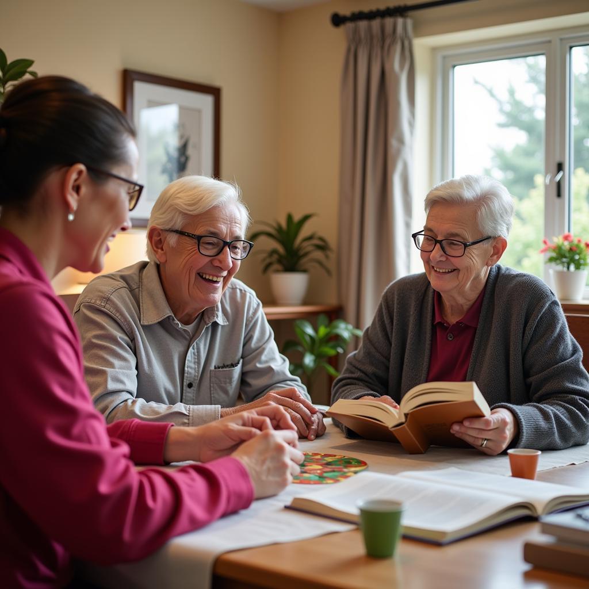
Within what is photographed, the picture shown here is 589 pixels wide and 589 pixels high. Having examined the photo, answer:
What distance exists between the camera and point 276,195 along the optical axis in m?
4.99

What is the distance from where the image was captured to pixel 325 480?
1.40 meters

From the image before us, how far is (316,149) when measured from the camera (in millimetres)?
4773

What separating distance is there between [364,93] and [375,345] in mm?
2528

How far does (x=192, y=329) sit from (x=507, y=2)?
9.49ft

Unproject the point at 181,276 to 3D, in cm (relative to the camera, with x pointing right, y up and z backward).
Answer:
(-29, 5, -199)

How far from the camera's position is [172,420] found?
1.70 meters

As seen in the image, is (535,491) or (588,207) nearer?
(535,491)

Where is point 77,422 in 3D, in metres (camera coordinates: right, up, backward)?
(-0.28, -0.17, -0.99)

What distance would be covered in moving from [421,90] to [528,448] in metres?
3.18

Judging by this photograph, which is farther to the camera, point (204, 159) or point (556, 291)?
point (204, 159)

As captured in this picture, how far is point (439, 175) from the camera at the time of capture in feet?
15.0

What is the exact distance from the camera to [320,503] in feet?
3.93

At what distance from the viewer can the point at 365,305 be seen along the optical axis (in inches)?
172

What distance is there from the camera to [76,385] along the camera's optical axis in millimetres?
1010

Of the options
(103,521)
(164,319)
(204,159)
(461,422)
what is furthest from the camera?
(204,159)

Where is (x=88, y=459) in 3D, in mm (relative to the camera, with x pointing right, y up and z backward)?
(-263, -211, -980)

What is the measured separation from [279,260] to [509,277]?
2.67 m

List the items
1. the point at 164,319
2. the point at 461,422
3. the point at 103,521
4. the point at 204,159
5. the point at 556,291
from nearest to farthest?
the point at 103,521 < the point at 461,422 < the point at 164,319 < the point at 556,291 < the point at 204,159

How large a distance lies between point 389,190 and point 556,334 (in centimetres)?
250

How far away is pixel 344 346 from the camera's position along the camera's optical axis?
434 cm

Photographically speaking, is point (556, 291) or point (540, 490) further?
point (556, 291)

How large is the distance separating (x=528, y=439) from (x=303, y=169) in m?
3.41
